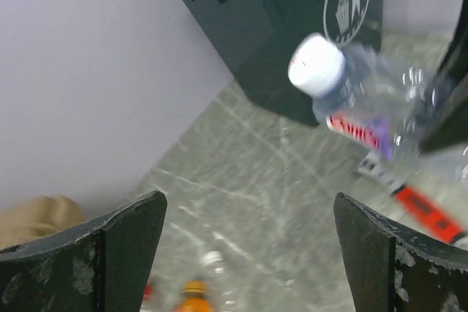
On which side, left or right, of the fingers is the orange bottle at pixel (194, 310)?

Pretty sure it's left.

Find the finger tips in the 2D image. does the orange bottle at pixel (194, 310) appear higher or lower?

The orange bottle at pixel (194, 310) is lower in the 2D image.

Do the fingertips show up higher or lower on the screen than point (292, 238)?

The fingertips are higher in the photo.

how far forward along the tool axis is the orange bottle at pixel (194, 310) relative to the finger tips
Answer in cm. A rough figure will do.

2 cm more.

